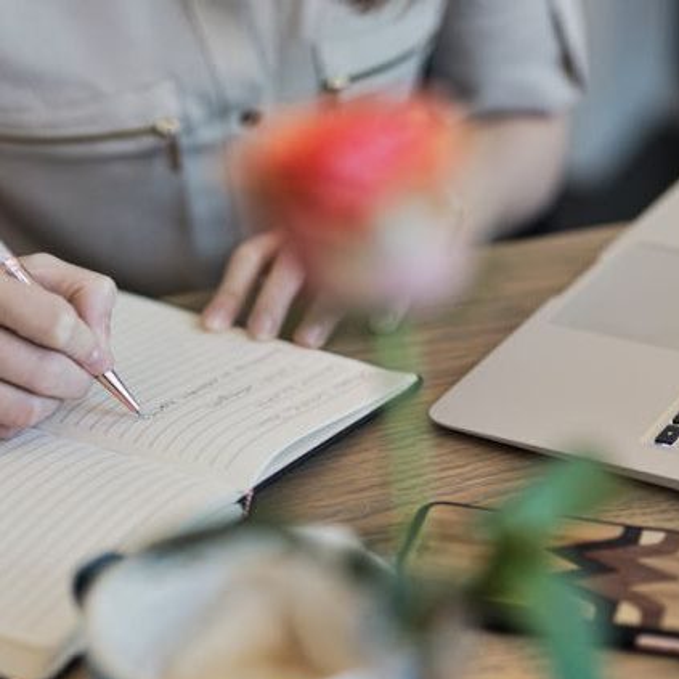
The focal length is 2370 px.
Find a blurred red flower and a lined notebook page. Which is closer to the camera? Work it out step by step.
Blurred red flower: at (365, 196), depth ≈ 67.5 cm
Lined notebook page: at (217, 394), depth ≈ 103.7 cm
Compare the depths: 67.5 < 103.7
Answer: blurred red flower
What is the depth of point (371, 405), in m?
1.03
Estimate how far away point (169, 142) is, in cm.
128.4
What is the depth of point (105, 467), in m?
0.98
